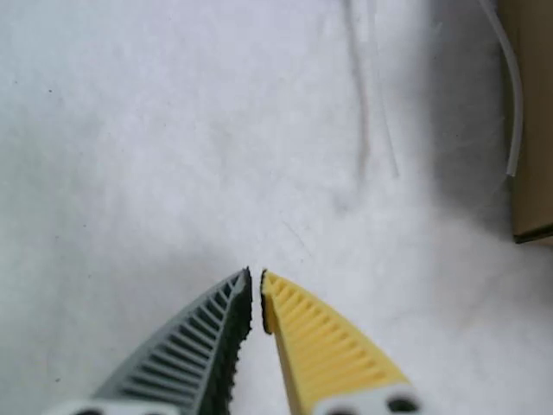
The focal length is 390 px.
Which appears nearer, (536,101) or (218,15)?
(536,101)

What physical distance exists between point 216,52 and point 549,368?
0.189m

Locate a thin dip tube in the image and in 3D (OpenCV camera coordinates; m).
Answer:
(518, 108), at (0.097, -0.040, 0.157)

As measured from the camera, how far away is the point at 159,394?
8.1cm

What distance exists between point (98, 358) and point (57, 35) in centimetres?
15.2

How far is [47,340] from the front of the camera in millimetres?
156

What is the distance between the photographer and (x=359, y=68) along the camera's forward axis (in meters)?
0.177

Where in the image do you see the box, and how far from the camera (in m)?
[532, 130], 0.144 m

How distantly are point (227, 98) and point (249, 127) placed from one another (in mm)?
17

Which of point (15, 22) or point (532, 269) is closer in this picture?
point (532, 269)

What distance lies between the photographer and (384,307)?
0.151m

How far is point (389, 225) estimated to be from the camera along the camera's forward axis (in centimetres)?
15.9

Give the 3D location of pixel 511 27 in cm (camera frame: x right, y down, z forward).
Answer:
(10.0, -7.8, 16.7)

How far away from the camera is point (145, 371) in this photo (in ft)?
0.292

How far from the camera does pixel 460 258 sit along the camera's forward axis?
0.155 metres

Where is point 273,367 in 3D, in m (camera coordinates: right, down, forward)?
(-0.002, 0.061, 0.151)

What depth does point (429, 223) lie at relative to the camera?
0.159 m

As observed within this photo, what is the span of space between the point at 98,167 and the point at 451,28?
0.171 metres
